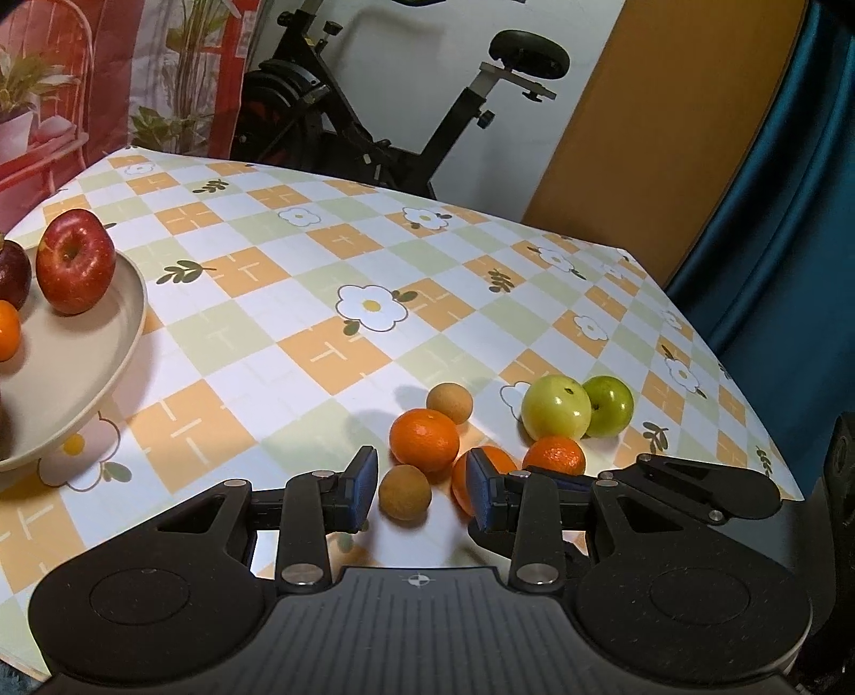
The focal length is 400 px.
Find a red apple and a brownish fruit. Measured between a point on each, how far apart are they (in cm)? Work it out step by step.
Red apple: at (81, 276), depth ≈ 16.9 cm
Brownish fruit: at (405, 488), depth ≈ 17.6 cm
Difference in the image plane ≈ 22.2 cm
Depth difference = 17.6 − 16.9 = 0.7 cm
Distance = √(difference in the image plane² + depth difference²) = √(22.2² + 0.7²) = 22.2 cm
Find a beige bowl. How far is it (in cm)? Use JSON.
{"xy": [81, 346], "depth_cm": 17.8}
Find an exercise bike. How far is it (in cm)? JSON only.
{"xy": [286, 100], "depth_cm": 91.4}
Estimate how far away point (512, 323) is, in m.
0.341
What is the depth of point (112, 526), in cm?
12.9
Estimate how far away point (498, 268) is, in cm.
40.9
